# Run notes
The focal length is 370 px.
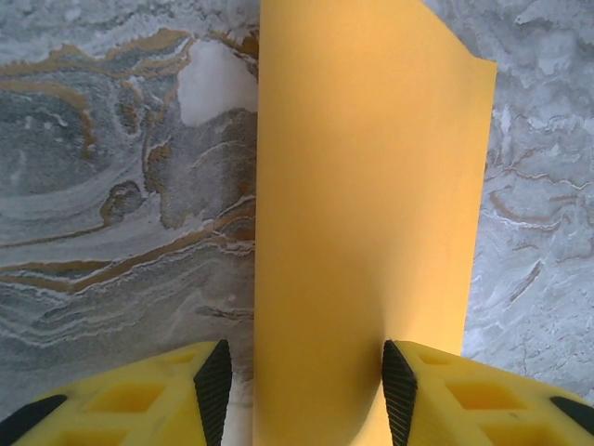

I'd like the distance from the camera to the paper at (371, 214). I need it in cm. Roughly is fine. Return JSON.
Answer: {"result_cm": 9}
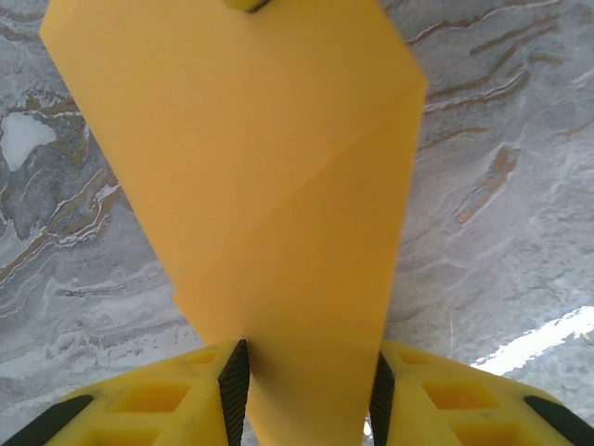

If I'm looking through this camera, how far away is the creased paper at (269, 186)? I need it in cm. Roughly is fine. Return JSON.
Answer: {"result_cm": 10}
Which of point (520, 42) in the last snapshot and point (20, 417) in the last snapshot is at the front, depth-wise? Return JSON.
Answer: {"result": "point (520, 42) in the last snapshot"}
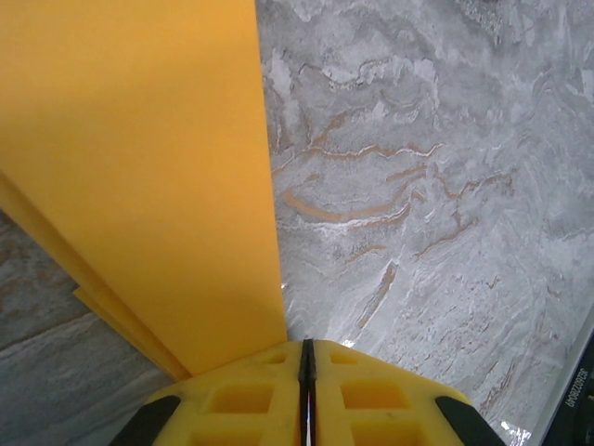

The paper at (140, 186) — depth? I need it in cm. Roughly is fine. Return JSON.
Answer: {"result_cm": 6}
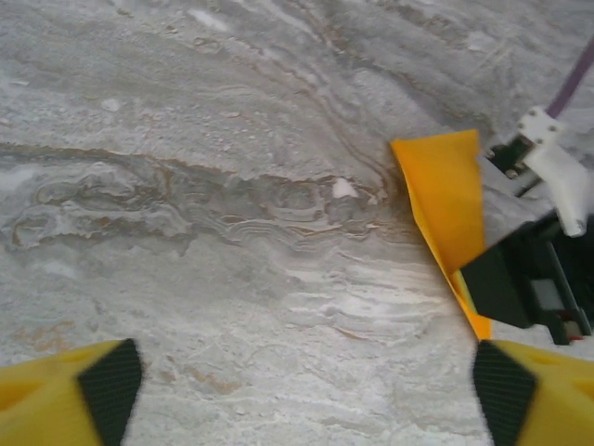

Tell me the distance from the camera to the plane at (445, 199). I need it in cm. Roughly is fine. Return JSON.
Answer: {"result_cm": 31}
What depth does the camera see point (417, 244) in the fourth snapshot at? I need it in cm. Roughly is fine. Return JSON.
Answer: {"result_cm": 30}
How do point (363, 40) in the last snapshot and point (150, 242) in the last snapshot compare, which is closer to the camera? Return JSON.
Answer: {"result": "point (150, 242) in the last snapshot"}
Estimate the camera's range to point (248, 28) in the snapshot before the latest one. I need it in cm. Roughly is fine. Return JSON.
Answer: {"result_cm": 7}
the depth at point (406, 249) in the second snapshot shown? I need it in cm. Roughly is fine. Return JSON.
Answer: {"result_cm": 10}
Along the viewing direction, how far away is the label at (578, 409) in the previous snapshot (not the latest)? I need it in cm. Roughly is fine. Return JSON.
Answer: {"result_cm": 30}
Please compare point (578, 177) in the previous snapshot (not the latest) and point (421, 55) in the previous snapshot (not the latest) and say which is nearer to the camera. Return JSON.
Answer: {"result": "point (421, 55) in the previous snapshot (not the latest)"}
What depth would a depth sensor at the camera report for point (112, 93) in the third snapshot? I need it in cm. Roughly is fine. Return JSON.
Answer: {"result_cm": 6}
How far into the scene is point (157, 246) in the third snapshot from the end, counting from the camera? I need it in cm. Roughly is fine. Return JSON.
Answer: {"result_cm": 12}
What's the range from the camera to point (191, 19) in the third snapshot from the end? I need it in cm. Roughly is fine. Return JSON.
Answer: {"result_cm": 10}
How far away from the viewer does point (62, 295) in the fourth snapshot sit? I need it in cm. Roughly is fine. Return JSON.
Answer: {"result_cm": 21}
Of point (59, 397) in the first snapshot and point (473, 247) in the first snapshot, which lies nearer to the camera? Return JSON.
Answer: {"result": "point (59, 397) in the first snapshot"}
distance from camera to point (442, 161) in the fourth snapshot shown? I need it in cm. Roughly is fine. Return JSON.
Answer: {"result_cm": 33}
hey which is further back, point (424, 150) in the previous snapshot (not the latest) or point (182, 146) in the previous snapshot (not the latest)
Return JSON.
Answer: {"result": "point (424, 150) in the previous snapshot (not the latest)"}
